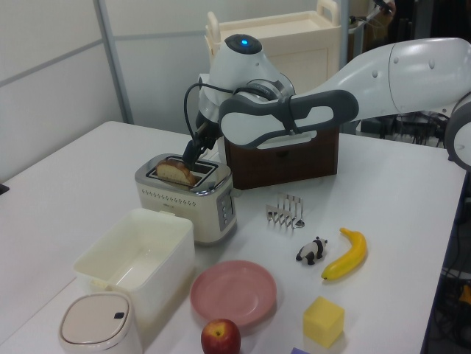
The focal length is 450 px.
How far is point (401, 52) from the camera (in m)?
0.670
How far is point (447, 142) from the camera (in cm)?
62.5
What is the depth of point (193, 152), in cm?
98.6
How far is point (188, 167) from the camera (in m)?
1.051
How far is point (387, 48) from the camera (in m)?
0.697
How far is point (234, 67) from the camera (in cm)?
83.1
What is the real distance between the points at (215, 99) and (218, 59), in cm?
8.7
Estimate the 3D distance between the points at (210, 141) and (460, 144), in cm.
54.9
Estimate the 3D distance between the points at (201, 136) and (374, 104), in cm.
41.2
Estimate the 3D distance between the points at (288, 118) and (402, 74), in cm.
18.8
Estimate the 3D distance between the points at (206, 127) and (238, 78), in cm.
15.8
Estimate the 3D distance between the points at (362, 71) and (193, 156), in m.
0.430
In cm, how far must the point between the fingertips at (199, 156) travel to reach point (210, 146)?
4.4
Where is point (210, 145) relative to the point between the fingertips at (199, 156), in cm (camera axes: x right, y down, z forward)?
2.8, -2.8, 1.9
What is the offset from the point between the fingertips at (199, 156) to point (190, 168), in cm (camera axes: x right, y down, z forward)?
-1.6, 3.0, -3.9
